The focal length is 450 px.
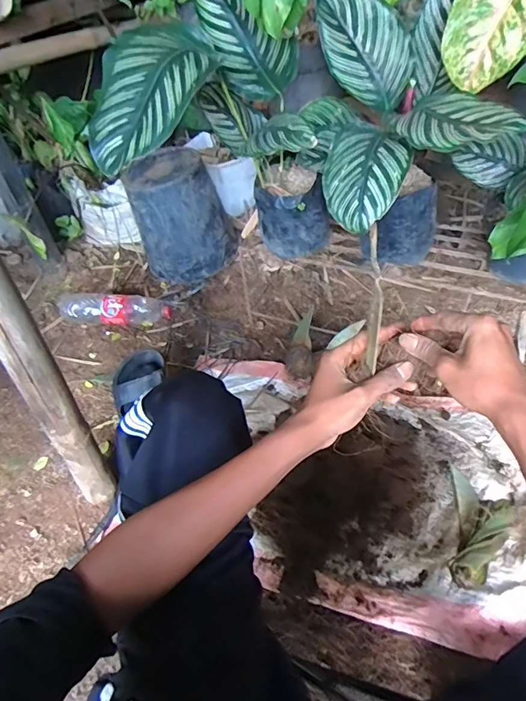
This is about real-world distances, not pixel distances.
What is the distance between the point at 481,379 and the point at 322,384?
150 millimetres

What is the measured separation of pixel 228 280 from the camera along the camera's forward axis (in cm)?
149.4

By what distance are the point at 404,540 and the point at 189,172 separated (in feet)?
3.54

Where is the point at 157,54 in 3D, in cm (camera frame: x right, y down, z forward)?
(-16.2, -45.8, 70.1)

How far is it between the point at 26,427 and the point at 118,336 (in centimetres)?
36.0

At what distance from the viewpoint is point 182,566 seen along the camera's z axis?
1.344ft

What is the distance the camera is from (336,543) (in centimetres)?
83.5

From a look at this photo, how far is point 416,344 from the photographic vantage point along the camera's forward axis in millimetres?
452

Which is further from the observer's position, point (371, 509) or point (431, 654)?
point (371, 509)

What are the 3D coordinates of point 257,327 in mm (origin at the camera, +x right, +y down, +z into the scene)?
(-16, -65, 1304)

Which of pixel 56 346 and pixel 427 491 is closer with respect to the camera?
pixel 427 491

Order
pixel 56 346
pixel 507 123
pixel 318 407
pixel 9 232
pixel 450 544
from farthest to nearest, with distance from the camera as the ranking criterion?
pixel 9 232 > pixel 56 346 > pixel 450 544 > pixel 507 123 > pixel 318 407

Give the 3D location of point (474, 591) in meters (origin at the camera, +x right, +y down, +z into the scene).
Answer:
(0.352, 0.401, 0.754)

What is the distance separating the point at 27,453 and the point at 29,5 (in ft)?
3.76

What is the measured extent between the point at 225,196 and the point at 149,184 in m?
0.39

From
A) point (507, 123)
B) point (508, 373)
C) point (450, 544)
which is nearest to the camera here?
point (508, 373)

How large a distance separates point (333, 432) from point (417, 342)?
4.85 inches

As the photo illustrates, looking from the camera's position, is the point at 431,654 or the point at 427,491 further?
the point at 427,491

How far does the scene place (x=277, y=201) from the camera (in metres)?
0.90

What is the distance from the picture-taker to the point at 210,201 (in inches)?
53.81

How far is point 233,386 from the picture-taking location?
1117 mm

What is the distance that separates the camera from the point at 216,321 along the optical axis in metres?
1.33

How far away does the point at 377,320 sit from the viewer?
439 mm
